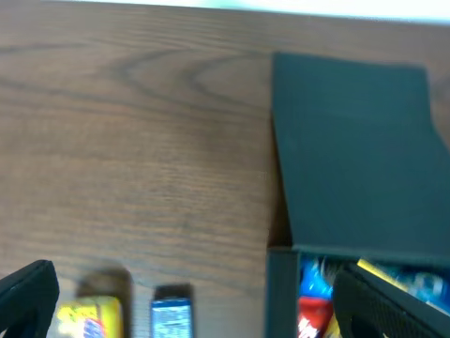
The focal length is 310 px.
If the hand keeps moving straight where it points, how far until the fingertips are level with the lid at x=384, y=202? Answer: Around 0.175 m forward.
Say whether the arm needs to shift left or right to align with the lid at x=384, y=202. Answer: I'd say right.
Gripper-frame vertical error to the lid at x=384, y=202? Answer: Move the gripper 0.083 m down.
